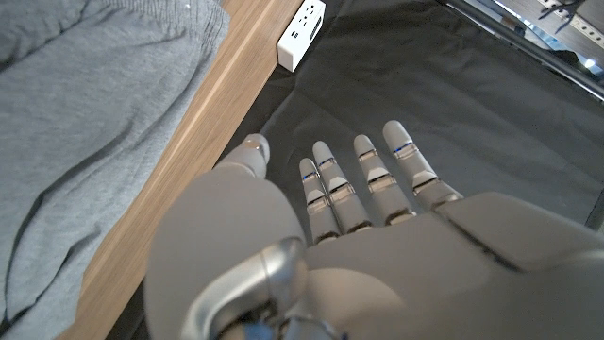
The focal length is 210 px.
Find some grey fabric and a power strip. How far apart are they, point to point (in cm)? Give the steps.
Grey fabric: pixel (108, 59), depth ~ 14.7 cm
Power strip: pixel (305, 25), depth ~ 48.6 cm
Difference in the image plane ~ 29.1 cm
Depth difference = 48.6 - 14.7 = 33.9 cm
Distance = sqrt(difference in the image plane**2 + depth difference**2) = sqrt(29.1**2 + 33.9**2) = 44.7 cm
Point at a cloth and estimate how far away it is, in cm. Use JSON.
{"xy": [403, 62], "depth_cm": 54.3}
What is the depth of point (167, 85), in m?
0.193
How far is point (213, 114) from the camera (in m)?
0.398
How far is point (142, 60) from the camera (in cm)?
16.5
